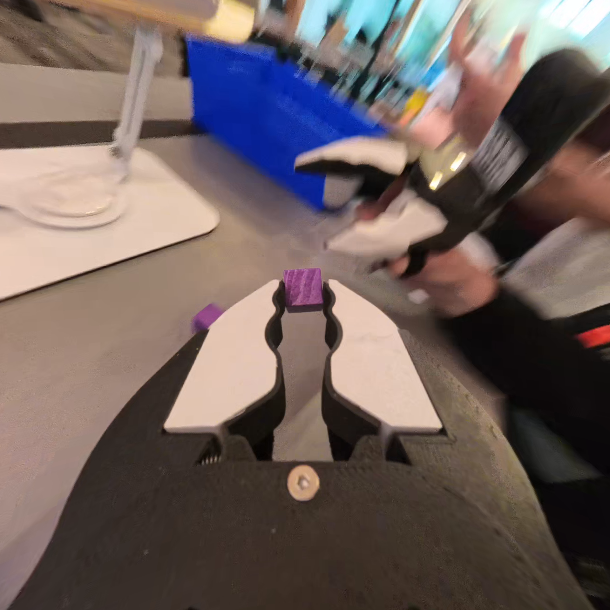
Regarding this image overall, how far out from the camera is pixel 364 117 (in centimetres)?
47.2

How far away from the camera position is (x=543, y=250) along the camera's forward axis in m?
0.319

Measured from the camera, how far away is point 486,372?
1.040 feet

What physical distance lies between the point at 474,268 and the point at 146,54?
334mm

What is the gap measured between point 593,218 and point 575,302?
0.299 ft

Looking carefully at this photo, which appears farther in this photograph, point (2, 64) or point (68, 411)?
point (2, 64)

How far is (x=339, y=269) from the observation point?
13.40 inches

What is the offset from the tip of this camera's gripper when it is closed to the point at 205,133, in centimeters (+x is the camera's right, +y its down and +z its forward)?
(-16.3, -26.9, 27.5)

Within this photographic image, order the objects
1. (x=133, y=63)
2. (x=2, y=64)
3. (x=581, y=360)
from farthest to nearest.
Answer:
(x=2, y=64) > (x=581, y=360) > (x=133, y=63)

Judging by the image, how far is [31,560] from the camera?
0.382 ft

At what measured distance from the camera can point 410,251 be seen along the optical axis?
17.5 cm

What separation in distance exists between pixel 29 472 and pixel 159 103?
1.689ft

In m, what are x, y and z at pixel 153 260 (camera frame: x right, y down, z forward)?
(-0.141, -0.041, 0.238)

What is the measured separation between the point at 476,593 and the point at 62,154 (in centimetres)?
41.4

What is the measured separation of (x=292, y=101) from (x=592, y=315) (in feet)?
1.903

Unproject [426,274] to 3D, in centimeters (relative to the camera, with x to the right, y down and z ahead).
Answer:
(11.3, -2.8, 23.8)

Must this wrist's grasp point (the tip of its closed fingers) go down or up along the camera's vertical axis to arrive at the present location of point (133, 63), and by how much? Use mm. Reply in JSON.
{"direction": "up", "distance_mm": 189}

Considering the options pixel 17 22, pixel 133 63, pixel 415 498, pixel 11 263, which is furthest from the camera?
pixel 17 22

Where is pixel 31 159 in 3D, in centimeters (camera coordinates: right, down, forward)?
(-26.7, -14.2, 25.0)

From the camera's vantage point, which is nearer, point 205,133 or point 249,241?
point 249,241

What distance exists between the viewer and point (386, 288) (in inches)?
14.10

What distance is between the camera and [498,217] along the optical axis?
0.526m

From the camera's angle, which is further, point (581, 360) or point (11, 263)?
point (581, 360)

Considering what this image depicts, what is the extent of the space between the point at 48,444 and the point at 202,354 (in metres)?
0.137

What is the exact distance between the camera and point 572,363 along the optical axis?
269 millimetres

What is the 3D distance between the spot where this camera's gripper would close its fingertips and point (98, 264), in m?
0.184

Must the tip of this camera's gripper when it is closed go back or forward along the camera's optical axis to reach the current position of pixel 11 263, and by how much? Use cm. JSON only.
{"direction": "forward", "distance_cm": 4.3}
